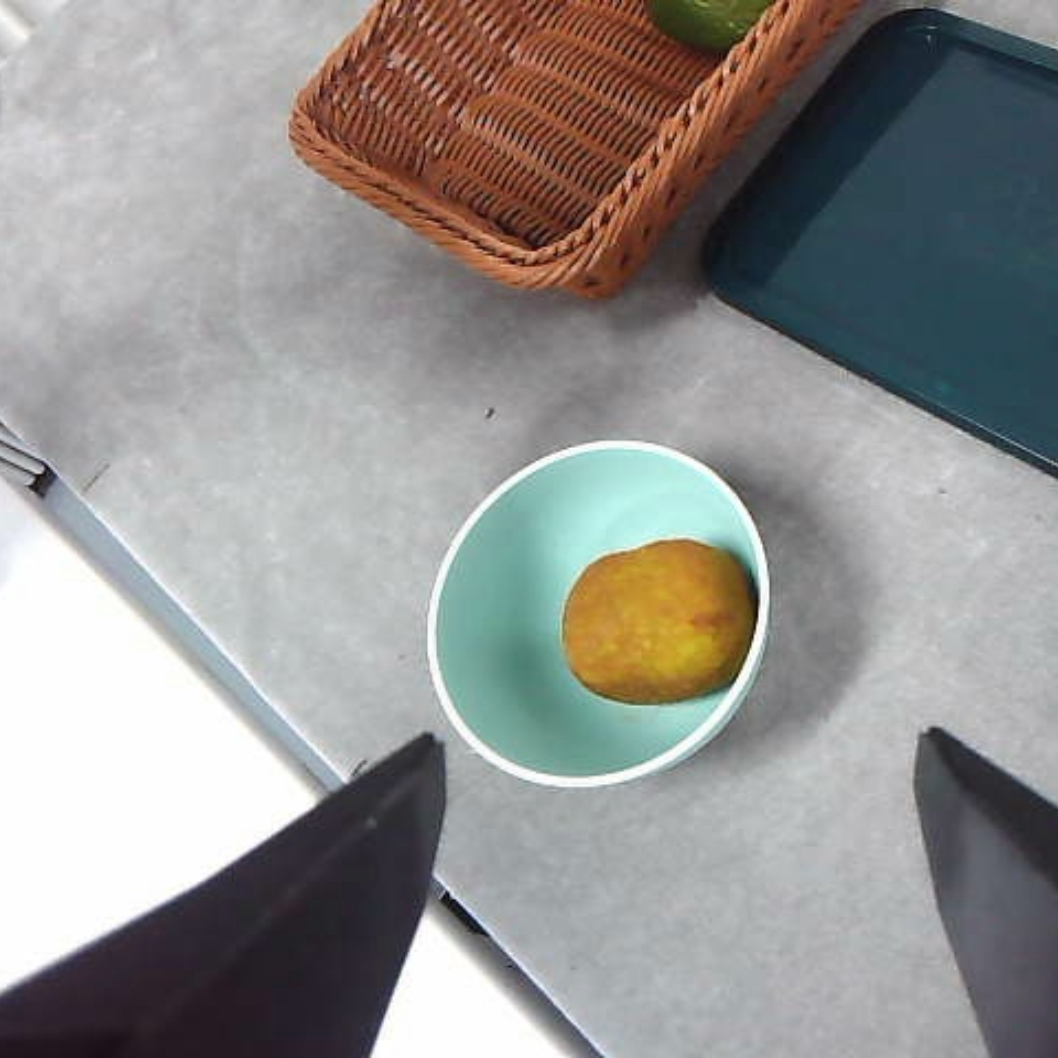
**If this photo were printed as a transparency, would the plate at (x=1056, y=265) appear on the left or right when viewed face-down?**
left

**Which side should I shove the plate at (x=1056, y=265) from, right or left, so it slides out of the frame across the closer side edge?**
left

